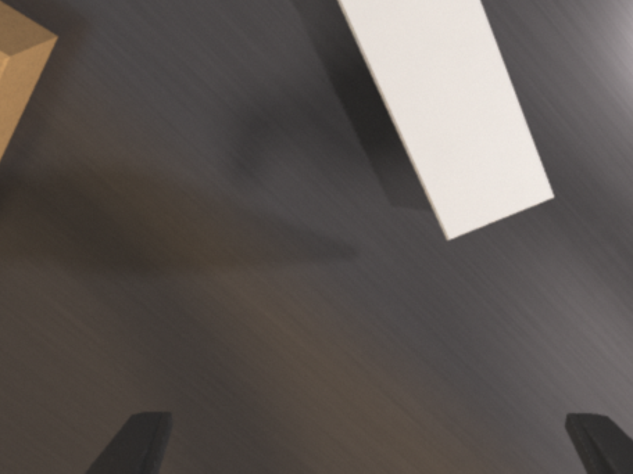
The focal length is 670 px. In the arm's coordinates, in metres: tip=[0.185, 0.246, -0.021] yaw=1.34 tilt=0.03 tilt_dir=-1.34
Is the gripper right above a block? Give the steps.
Block: at (446, 94)
Where the gripper would land: (360, 266)
Error right in the image: about 0.020 m
Error up in the image: about 0.062 m
Image right, in the arm's axes = (cos(yaw), sin(yaw)) = (cos(1.34), sin(1.34)) = (0.229, 0.973)
Image up, in the arm's axes = (-sin(yaw), cos(yaw)) = (-0.973, 0.229)
Move = error right * image right + error up * image up = 0.020 * (0.229, 0.973) + 0.062 * (-0.973, 0.229) = (-0.056, 0.034) m
New position = tip + move = (0.185, 0.246) + (-0.056, 0.034) = (0.129, 0.280) m
Distance to move = sqrt((-0.056)^2 + 0.034^2) = 0.066 m
Lined up (within 0.02 m)? 0.066 >= 0.02, so no
